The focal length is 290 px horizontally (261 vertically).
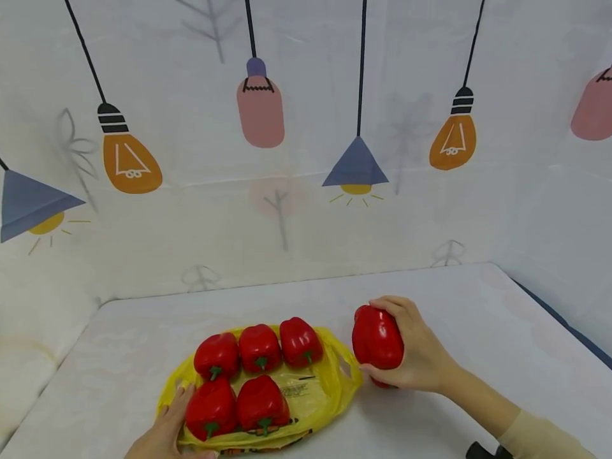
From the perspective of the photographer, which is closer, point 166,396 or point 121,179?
point 166,396

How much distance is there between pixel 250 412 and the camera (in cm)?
41.3

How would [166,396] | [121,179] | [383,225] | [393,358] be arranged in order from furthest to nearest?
[383,225], [121,179], [166,396], [393,358]

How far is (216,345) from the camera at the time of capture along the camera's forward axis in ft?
1.708

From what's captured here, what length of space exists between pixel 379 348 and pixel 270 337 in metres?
0.224

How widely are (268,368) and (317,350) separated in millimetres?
96

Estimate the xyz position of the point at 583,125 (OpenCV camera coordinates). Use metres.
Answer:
(0.516, -0.216, 0.526)

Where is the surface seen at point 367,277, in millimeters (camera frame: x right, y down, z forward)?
(160, 139, 747)

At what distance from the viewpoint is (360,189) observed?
609 mm

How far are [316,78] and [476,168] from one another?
0.389 metres

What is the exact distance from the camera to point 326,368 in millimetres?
505

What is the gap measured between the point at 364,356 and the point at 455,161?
47.1cm

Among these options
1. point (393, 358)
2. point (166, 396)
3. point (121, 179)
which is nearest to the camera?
point (393, 358)

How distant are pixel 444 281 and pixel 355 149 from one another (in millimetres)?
424

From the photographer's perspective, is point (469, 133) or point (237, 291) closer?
point (469, 133)

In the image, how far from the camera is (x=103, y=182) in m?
0.564

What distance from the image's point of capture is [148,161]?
53.5 cm

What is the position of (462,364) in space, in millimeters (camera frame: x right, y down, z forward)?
(286, 273, 521)

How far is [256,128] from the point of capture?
1.711ft

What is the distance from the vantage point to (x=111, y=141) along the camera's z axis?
51.7cm

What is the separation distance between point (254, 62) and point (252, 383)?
0.572 m

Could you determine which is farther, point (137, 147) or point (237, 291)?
point (237, 291)

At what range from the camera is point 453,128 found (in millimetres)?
564
